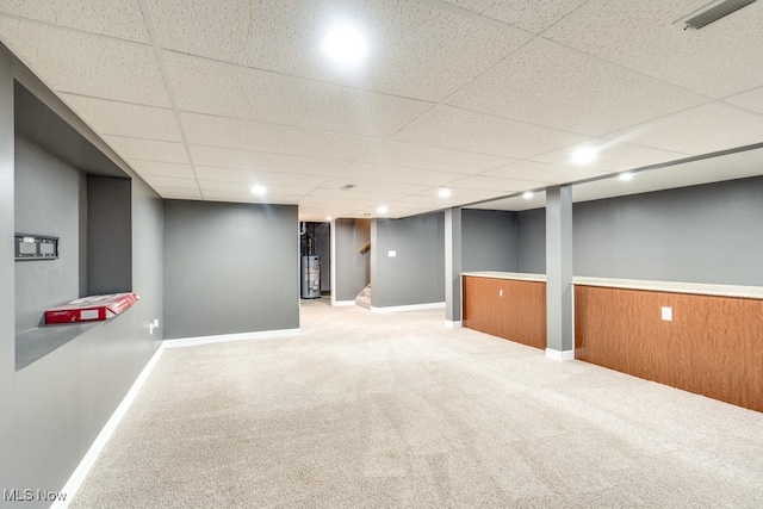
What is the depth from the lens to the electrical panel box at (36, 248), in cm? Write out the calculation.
Edges: (14, 246), (58, 246)
Real size across the view ≈ 26.8 cm
Apparent size = 58 - 14 = 44 px
Focal length ≈ 360 px
Depth = focal length × real size / apparent size = 360 × 26.8 / 44 = 219.3 cm
